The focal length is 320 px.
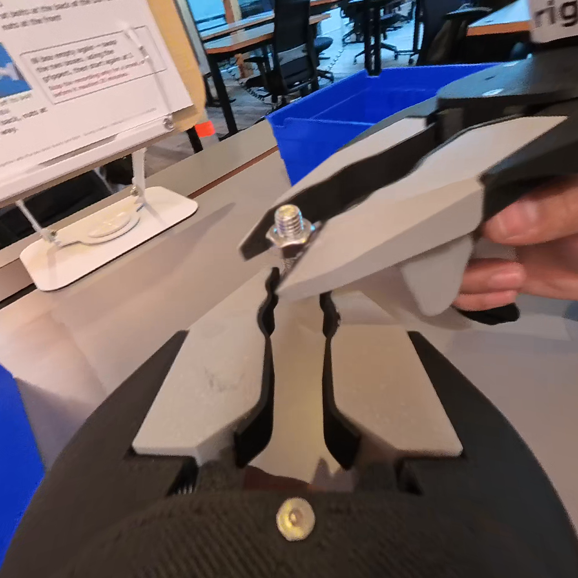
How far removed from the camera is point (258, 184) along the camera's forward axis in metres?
0.500

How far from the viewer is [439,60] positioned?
6.136 feet

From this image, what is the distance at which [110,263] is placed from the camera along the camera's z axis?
40.8 centimetres

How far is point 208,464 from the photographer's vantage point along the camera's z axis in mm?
60

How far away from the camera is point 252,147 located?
630mm

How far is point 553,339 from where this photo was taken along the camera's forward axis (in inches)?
8.41

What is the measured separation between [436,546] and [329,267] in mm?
67

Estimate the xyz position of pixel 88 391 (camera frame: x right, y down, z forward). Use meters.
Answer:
(-0.164, 0.085, 0.263)

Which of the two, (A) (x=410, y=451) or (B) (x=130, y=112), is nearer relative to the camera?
(A) (x=410, y=451)

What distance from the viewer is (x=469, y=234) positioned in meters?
0.114

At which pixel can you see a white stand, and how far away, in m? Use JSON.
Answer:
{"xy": [166, 209], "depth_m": 0.485}

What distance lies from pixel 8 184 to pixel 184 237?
171 mm

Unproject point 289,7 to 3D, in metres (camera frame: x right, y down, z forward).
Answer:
(0.011, -2.108, 2.436)

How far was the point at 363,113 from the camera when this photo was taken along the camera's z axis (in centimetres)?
50.6

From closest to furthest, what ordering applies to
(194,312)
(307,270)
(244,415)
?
(244,415) < (307,270) < (194,312)

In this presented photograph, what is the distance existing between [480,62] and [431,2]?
442mm

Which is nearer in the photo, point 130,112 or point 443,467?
point 443,467

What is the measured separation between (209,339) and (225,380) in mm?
17
